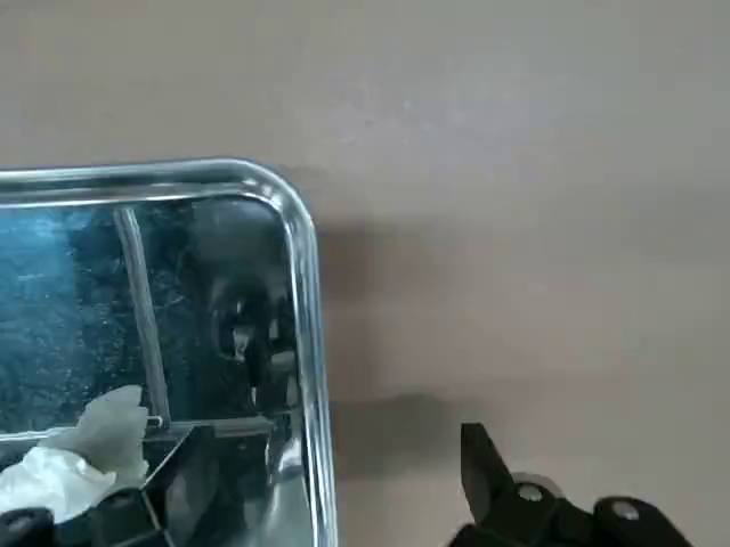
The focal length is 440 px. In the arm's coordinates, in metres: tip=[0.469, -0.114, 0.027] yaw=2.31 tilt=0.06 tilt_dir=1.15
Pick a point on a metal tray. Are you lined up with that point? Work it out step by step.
Metal tray: pixel (165, 278)
Spot straight below the gripper: (343, 404)
Offset right in the image ≈ -0.058 m
Offset up in the image ≈ 0.055 m
Image right, in the arm's axes = (cos(yaw), sin(yaw)) = (cos(2.31), sin(2.31)) = (-0.674, 0.739)
Image up, in the arm's axes = (-sin(yaw), cos(yaw)) = (-0.739, -0.674)
Move = offset right × image right + offset up × image up = -0.058 × (-0.674, 0.739) + 0.055 × (-0.739, -0.674) = (-0.002, -0.080) m
Target = tip + move = (0.469, -0.114) + (-0.002, -0.080) = (0.467, -0.194) m
Length of the move = √((-0.002)² + (-0.080)²) = 0.080 m
Lined up (within 0.02 m)? 0.080 ≥ 0.02, so no
